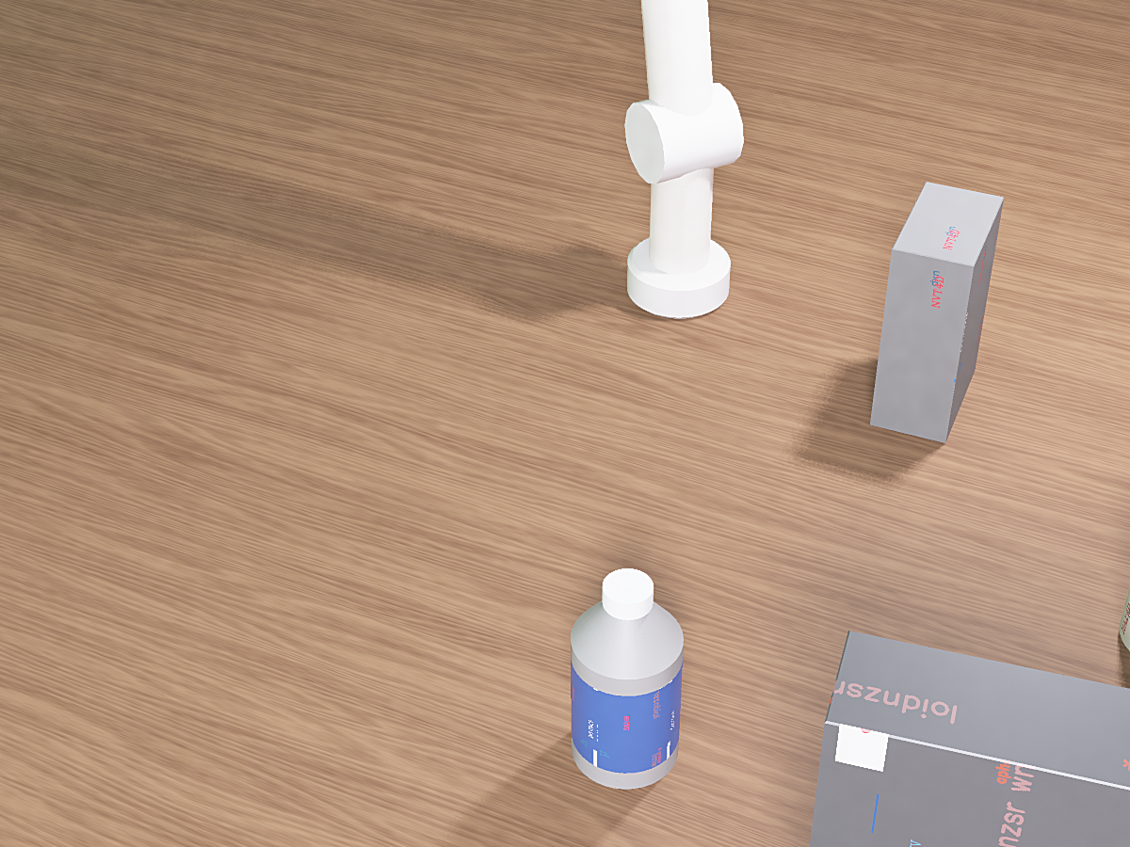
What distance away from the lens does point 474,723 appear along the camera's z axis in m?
1.17

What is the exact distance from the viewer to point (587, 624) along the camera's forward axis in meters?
1.08

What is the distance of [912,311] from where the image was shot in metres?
1.32

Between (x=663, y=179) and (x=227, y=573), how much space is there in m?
0.46

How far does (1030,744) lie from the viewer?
0.77 meters

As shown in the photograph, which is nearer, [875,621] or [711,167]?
[875,621]

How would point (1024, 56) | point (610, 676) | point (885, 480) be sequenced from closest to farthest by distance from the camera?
point (610, 676) → point (885, 480) → point (1024, 56)

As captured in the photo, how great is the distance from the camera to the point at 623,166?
1709 millimetres

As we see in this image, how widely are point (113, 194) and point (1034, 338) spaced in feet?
2.76

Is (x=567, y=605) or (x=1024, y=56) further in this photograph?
(x=1024, y=56)

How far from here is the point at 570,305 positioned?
153.1 centimetres

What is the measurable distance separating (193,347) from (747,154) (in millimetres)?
569

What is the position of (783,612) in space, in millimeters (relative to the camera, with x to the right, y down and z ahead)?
(151, 130, 1243)

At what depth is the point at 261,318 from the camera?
4.986ft

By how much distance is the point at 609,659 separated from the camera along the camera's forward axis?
3.485 ft

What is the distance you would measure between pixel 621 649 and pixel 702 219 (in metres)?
0.52

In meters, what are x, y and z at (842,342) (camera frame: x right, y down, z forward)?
(0.228, -0.067, 1.487)
